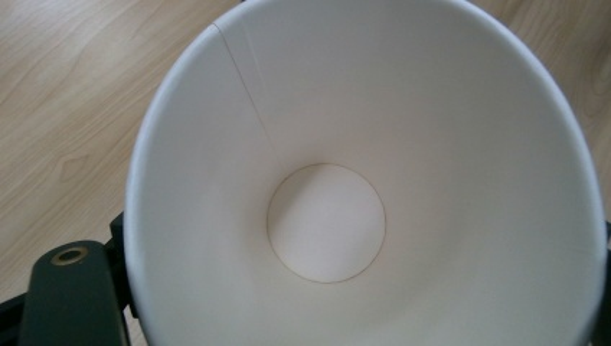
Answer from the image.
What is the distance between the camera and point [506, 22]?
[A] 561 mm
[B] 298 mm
B

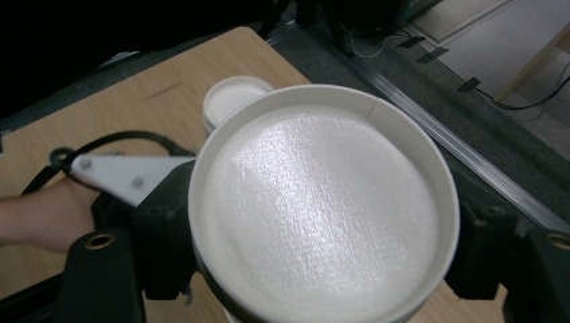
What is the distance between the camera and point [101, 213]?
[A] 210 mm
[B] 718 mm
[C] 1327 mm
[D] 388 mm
A

